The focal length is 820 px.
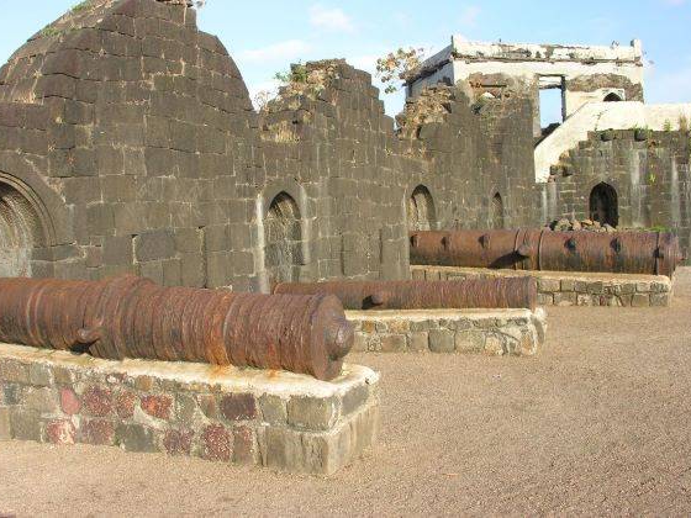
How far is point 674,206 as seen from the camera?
25531 mm

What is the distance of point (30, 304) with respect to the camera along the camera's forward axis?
5.72 m

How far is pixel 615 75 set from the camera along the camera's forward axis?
2981 centimetres

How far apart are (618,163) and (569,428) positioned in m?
20.9

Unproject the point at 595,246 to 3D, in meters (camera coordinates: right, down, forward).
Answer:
(3.83, -0.20, 12.61)

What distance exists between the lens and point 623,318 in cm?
1128

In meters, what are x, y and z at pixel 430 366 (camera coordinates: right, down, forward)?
(0.87, 1.11, 8.44)

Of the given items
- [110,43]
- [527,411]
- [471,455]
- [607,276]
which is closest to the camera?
[471,455]

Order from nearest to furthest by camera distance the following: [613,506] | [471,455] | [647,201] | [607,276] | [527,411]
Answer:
[613,506] → [471,455] → [527,411] → [607,276] → [647,201]

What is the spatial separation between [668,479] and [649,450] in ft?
1.94

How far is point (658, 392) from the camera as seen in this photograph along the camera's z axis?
7068 mm

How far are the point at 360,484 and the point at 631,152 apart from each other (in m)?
22.9

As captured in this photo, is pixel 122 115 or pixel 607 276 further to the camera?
pixel 607 276

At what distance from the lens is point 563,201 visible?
25.2 meters

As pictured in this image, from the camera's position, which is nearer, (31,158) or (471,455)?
(471,455)

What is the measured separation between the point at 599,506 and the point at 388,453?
1.43 m

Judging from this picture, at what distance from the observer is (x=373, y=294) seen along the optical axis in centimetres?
948

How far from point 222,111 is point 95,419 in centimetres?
586

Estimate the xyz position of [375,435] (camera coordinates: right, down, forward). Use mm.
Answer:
(199, 1166, 5401)

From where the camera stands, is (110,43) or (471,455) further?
(110,43)

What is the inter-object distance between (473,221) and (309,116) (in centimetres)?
765

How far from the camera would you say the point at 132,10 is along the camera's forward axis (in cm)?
886

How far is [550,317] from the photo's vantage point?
11711 millimetres
